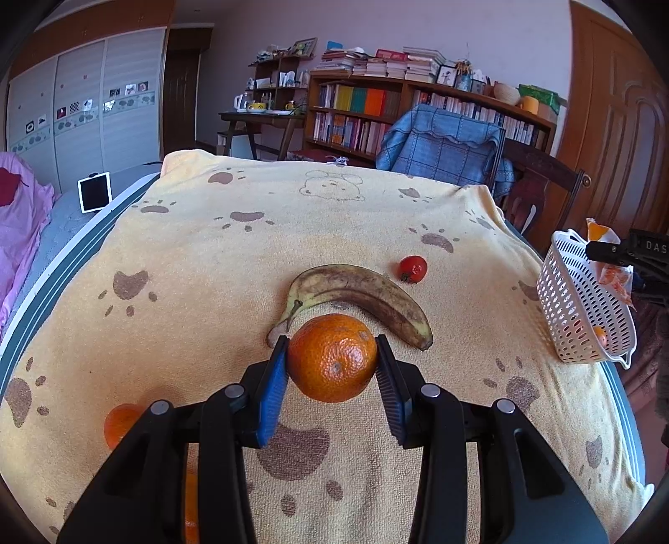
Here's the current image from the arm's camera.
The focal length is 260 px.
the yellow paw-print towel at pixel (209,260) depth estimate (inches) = 8.9
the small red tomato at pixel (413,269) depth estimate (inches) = 9.3
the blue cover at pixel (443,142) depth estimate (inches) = 37.7
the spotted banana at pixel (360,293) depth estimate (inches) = 7.9
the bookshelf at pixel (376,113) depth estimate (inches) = 53.8
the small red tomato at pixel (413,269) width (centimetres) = 2.8
